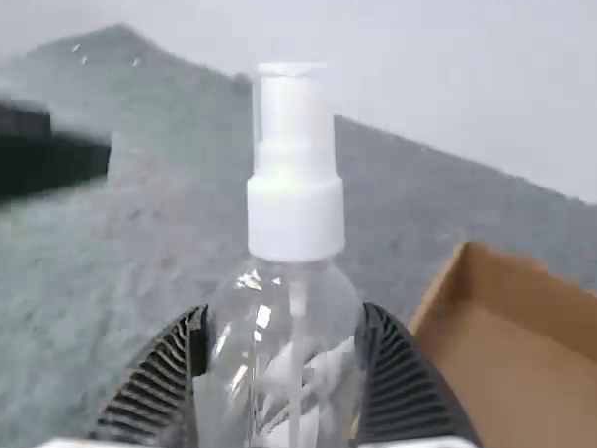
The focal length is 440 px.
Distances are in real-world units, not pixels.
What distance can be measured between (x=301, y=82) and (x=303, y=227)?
0.033m

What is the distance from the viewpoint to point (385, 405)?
8.9 cm

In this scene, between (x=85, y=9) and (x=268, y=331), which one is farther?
(x=85, y=9)

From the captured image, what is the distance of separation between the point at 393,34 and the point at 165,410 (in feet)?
1.736

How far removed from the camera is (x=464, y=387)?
12.02 inches

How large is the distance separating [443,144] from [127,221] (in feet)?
1.265

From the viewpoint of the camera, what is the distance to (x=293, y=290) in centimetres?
11.0

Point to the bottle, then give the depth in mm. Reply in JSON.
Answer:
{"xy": [289, 276], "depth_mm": 110}

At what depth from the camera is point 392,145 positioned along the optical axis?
20.66 inches

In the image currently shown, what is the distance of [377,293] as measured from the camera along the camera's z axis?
0.356 meters

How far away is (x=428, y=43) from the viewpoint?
510mm

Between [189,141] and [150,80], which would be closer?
[189,141]

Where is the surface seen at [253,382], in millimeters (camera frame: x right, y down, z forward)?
(-11, 40, 113)

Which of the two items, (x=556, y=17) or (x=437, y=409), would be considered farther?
(x=556, y=17)

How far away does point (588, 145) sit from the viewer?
47.2 centimetres

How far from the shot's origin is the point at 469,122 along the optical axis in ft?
1.743

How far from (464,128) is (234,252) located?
0.336 metres

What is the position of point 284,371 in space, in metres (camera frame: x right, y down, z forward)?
(-0.003, 0.037, 0.111)
